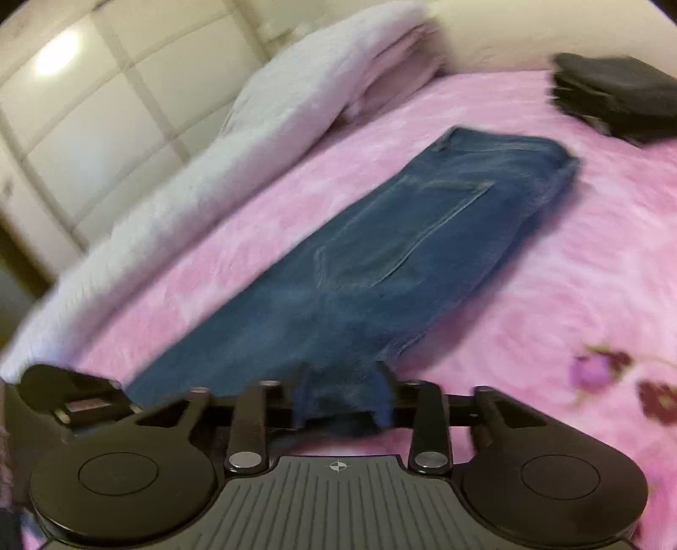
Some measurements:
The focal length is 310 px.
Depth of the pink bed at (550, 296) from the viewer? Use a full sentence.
The camera is separated from the pink bed at (550, 296) by 7.1 inches.
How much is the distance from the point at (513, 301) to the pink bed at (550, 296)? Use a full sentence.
A straight line from the point at (513, 301) to the pink bed at (550, 296) would be 1.1 inches long.
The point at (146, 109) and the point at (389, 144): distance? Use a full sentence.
The 3D distance between the point at (146, 109) and the point at (389, 144) comes to 65.2 inches.
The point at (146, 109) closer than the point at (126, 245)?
nope
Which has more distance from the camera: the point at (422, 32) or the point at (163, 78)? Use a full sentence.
Of the point at (163, 78) and the point at (422, 32), the more distant from the viewpoint is the point at (163, 78).
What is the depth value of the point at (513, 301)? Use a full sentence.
The point at (513, 301) is at a depth of 7.7 inches.
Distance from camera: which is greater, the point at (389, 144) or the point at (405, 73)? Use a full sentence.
Of the point at (389, 144) and the point at (405, 73), the one farther from the camera is the point at (405, 73).
